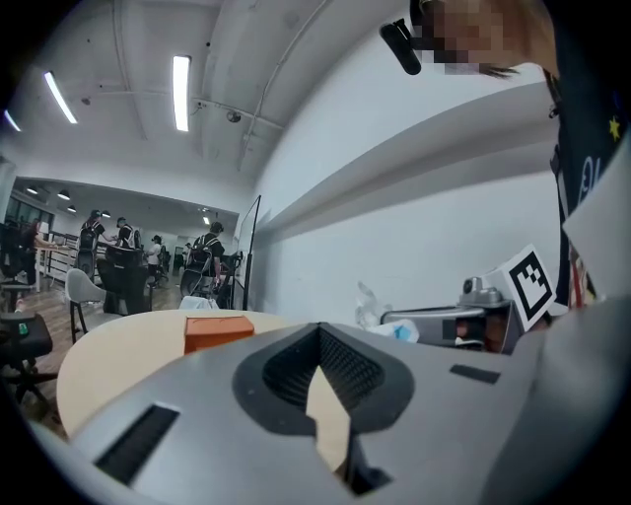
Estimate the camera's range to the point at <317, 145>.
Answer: 32.2 in, roughly.
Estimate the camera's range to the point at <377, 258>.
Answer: 22.9 in, roughly.
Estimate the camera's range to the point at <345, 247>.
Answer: 29.1 in, roughly.
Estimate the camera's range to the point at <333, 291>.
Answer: 29.9 in, roughly.
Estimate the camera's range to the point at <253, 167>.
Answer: 112.7 in, roughly.
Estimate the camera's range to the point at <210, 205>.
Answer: 104.7 in, roughly.
